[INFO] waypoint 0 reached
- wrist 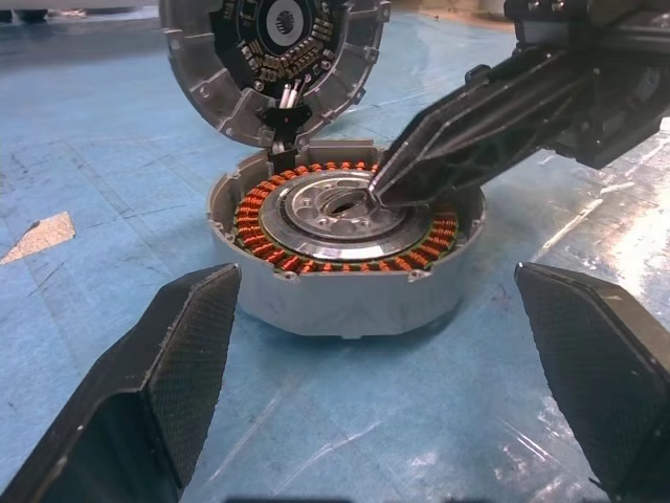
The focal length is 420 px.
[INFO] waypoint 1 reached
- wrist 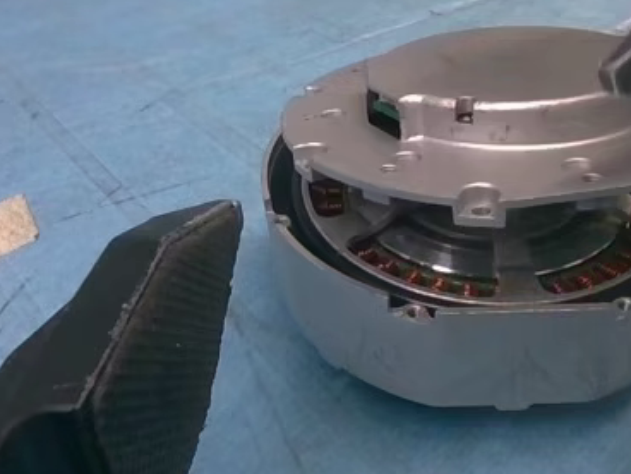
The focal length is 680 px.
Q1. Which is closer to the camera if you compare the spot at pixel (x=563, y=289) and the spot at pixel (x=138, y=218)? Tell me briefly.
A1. The spot at pixel (x=563, y=289) is the nearer one.

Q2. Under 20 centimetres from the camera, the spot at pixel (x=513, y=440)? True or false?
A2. true

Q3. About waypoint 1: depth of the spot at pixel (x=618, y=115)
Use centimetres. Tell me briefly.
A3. Maybe 11.0 centimetres.

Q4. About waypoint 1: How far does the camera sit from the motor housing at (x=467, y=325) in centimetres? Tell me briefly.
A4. Roughly 10.7 centimetres.

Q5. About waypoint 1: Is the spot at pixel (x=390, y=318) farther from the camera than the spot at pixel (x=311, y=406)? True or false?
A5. false

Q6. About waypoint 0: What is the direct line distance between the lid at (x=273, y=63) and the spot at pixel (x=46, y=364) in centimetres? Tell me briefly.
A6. My estimate is 13.3 centimetres.

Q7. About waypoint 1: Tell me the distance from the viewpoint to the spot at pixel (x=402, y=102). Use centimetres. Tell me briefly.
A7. 11.5 centimetres, roughly.

